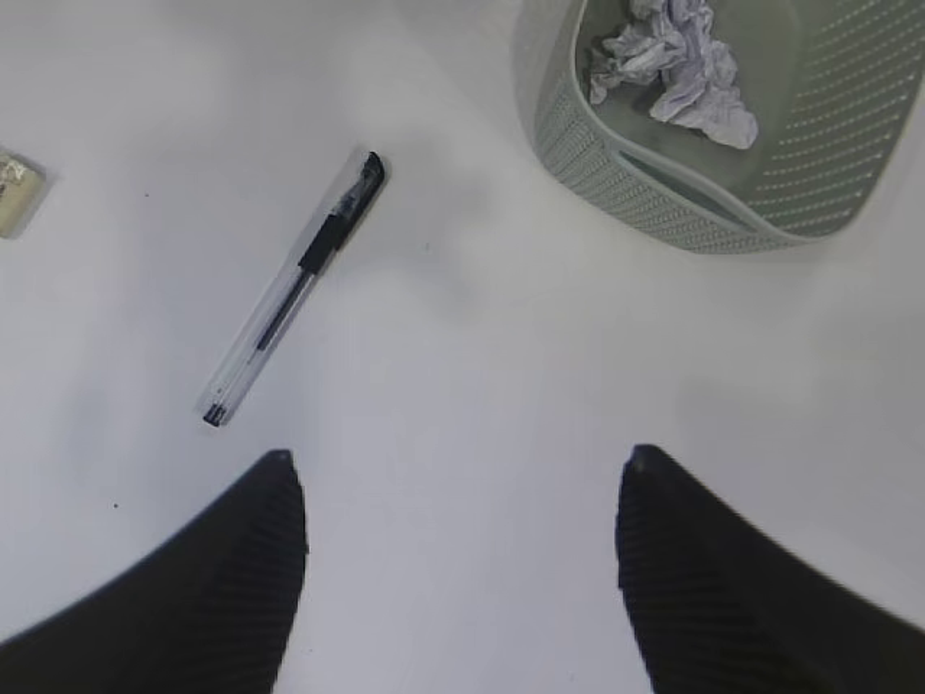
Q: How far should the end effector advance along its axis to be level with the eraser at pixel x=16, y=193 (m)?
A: Approx. 0.211 metres.
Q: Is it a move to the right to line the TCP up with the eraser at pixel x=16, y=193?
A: no
